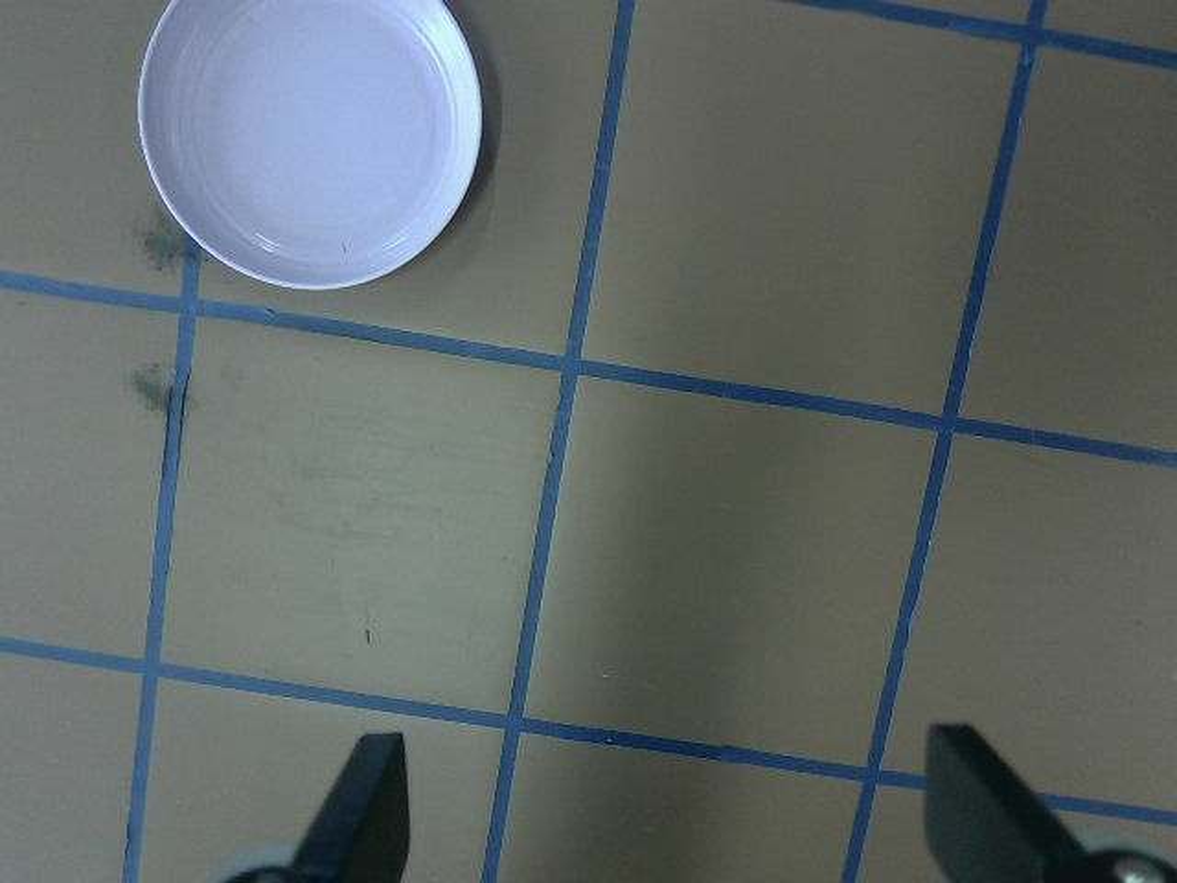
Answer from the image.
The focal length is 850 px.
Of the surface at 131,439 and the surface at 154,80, the surface at 154,80 is higher.
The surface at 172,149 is 2 centimeters above the table.
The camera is 54 centimeters above the table.
